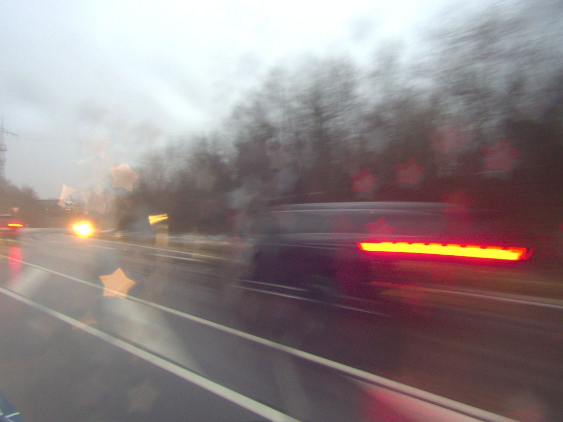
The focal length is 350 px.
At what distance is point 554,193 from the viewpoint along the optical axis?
1222 centimetres

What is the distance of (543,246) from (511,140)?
10.1 metres

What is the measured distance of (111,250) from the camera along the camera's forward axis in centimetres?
1515

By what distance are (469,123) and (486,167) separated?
4.96ft

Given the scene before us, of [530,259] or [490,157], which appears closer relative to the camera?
[530,259]

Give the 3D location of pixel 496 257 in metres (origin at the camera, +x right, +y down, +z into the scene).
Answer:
(2.25, 0.47, 3.82)

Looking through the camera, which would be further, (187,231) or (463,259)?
(187,231)

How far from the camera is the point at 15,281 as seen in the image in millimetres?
18525

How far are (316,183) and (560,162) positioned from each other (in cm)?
983

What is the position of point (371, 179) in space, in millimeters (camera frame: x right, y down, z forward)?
(3842, -1338, 15324)

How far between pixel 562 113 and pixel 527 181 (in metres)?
3.01

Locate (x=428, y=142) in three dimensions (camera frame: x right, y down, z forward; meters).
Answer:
(5.39, -2.47, 13.31)

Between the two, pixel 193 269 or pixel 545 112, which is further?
pixel 193 269

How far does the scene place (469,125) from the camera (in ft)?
39.6

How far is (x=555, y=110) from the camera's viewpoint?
13.2 m

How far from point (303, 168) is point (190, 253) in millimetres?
7186

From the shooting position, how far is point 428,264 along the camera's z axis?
408cm

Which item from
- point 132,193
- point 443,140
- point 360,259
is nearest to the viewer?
point 360,259

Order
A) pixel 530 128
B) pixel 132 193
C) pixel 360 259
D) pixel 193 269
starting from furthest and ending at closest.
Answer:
pixel 132 193, pixel 193 269, pixel 530 128, pixel 360 259

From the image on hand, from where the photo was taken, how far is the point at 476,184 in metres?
12.1

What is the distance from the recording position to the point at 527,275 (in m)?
3.56

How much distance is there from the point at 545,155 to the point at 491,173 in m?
2.28

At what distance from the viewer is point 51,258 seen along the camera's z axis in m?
12.3
